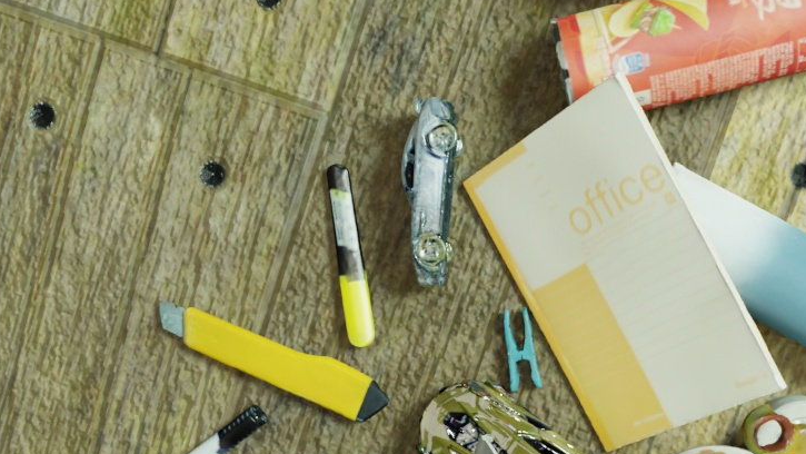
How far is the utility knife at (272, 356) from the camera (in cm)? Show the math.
Opposite edges: (157, 308), (384, 407)
Real span parallel to the image plane ≈ 16.7 cm
Span in the image = √((384 - 157)² + (407 - 308)²) = 248 px
Focal length ≈ 1020 px
Depth = focal length · real span / span in the image = 1020 · 16.7 / 248 = 68.7 cm
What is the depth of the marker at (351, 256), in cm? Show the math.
Opposite edges: (337, 164), (362, 348)
Real span parallel to the image plane ≈ 12.4 cm
Span in the image = √((362 - 337)² + (348 - 164)²) = 186 px
Depth = focal length · real span / span in the image = 1020 · 12.4 / 186 = 68.0 cm
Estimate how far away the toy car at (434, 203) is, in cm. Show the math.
Opposite edges: (438, 97), (421, 285)
Real span parallel to the image plane ≈ 12.1 cm
Span in the image = √((438 - 421)² + (285 - 97)²) = 189 px
Depth = focal length · real span / span in the image = 1020 · 12.1 / 189 = 65.3 cm
